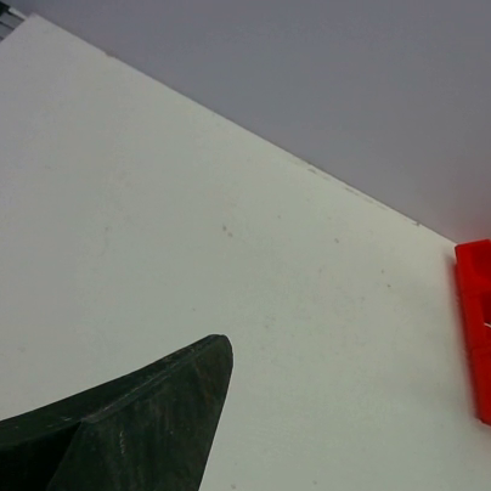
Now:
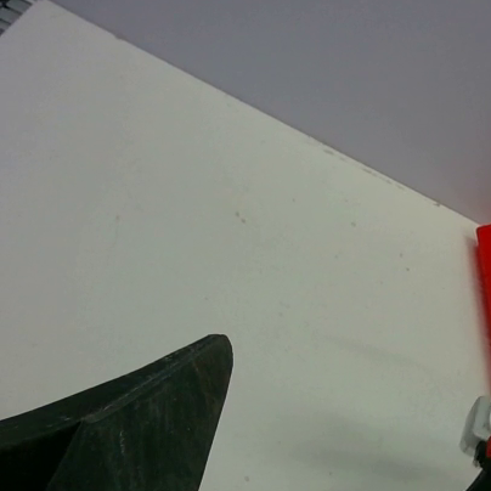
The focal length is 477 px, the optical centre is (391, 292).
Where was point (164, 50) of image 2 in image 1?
[154, 68]
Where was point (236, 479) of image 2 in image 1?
[223, 486]
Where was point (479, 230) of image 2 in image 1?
[457, 248]
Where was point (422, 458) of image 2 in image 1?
[403, 468]
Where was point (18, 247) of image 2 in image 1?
[9, 255]
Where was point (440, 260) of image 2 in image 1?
[420, 277]
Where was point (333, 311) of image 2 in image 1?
[317, 324]
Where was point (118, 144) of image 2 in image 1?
[108, 157]
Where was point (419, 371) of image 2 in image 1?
[400, 383]
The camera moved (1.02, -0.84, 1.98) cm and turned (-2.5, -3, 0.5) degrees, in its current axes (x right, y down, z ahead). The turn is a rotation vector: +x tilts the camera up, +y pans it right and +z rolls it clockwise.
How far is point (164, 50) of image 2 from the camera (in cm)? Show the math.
Match in image 1: (154, 68)
Lens distortion: small
With the camera's turn undone = (154, 68) rotated by (2.5, 3, -0.5) degrees = (178, 50)
Parallax in x = 178 - 164 = 14 px
Pixels from centre = 178 - 391 = -213 px
Depth = (focal length * move right - pixels from centre * move ahead) / parallax = (477 * 1.02 - (-213) * 1.98) / 14 = (486.54 - (-421.74)) / 14 = 908.28 / 14 = 64.9 cm
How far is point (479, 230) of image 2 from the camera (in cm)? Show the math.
Match in image 1: (457, 248)
Lens distortion: small
With the camera's turn undone = (457, 248) rotated by (2.5, 3, -0.5) degrees = (483, 226)
Parallax in x = 483 - 479 = 4 px, too small to triangulate
Estimated depth: about 88.7 cm
